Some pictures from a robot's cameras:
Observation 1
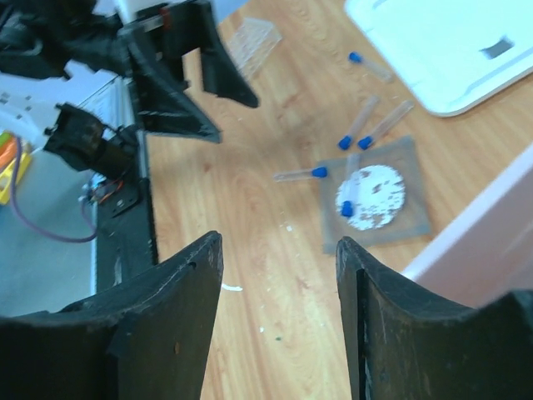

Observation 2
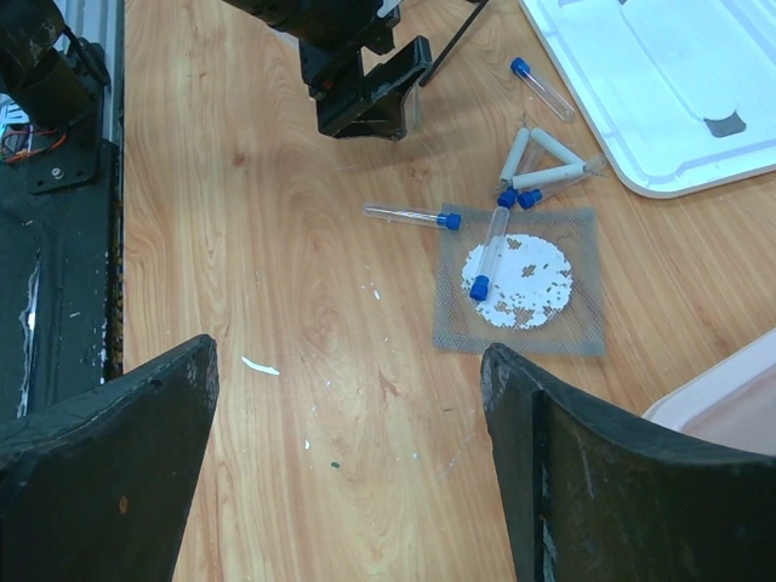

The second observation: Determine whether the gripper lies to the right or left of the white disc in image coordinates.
Left.
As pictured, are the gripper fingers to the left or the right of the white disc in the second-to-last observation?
Left.
